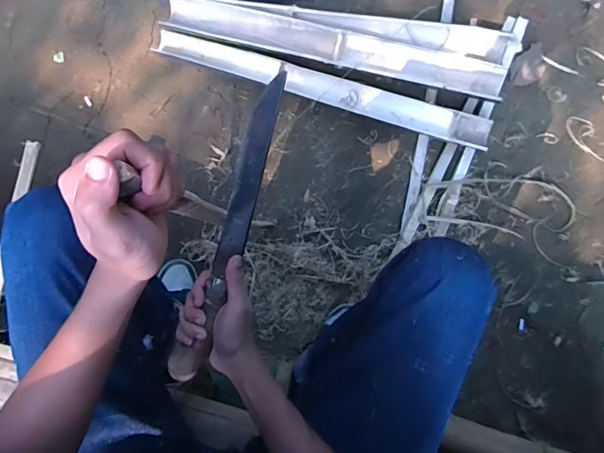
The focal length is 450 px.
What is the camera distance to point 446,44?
1.190 m

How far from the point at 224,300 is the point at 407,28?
0.989 metres

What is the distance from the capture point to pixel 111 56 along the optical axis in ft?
4.180

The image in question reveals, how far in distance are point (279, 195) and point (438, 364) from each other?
29.88 inches

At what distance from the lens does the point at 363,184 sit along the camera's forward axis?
1.168 meters

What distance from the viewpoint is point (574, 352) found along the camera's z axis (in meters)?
1.064

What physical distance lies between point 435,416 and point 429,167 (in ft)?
2.559

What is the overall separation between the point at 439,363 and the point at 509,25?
112.6 cm

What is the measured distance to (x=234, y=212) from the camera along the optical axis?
509 mm

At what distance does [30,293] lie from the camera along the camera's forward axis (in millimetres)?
468

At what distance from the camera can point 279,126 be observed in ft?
3.975

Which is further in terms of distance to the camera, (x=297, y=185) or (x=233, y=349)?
(x=297, y=185)

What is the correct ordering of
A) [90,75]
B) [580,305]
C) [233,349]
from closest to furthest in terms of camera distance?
1. [233,349]
2. [580,305]
3. [90,75]

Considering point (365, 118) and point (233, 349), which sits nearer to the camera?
point (233, 349)

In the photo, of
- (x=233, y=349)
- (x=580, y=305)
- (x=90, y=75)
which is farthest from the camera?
(x=90, y=75)

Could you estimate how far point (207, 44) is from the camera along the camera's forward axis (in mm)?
1241

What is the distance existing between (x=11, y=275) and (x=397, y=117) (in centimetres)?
93.6

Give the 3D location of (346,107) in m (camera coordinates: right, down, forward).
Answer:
(0.116, -0.312, 1.193)

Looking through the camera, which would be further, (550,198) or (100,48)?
(100,48)

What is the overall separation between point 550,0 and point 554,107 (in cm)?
32.7

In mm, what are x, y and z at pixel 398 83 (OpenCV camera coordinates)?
(254, -377, 1196)

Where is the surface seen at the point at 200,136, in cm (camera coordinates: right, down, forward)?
(-26.9, -23.8, 120.8)

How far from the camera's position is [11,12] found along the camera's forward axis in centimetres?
131.2
